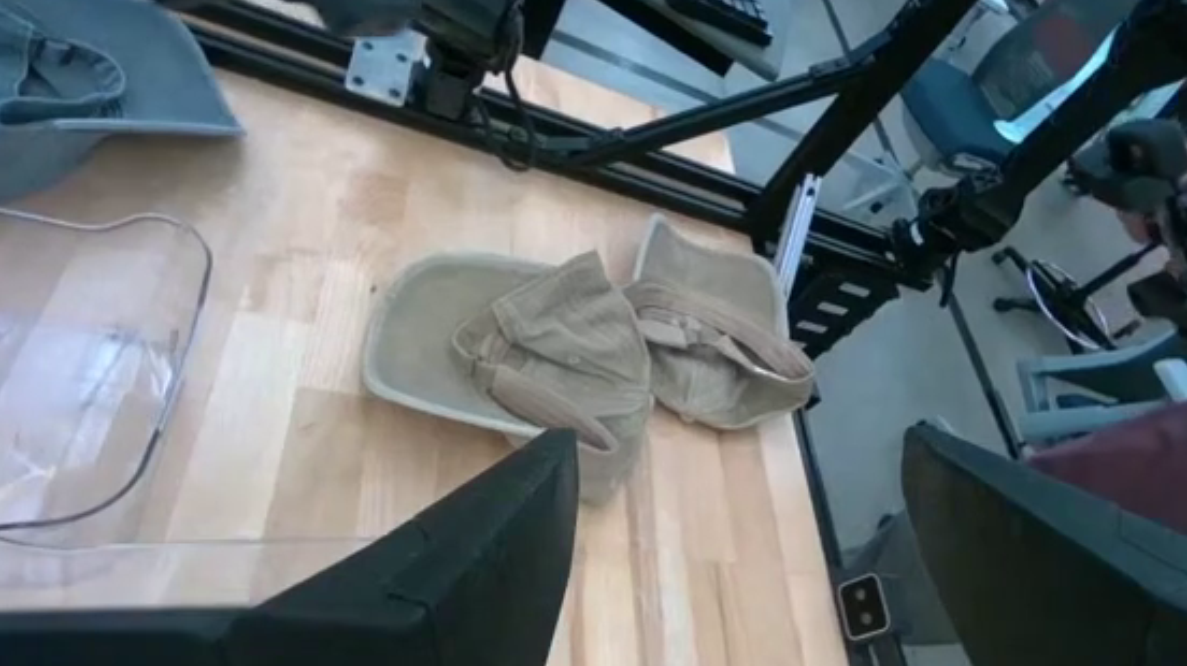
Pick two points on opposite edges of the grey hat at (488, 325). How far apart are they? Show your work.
Physical size ≈ 21.5 cm
Opposite edges: (397, 279), (651, 407)
Size in pixels = √((651 - 397)² + (407 - 279)²) = 284 px
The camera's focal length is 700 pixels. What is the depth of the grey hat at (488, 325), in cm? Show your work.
Distance = focal length × physical size / size in pixels = 700 × 21.5 / 284 = 53.0 cm
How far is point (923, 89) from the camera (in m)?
2.404
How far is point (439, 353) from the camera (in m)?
0.510
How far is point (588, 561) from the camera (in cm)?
48.7
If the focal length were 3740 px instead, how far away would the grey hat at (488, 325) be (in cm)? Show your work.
Distance = focal length × physical size / size in pixels = 3740 × 21.5 / 284 = 283.1 cm
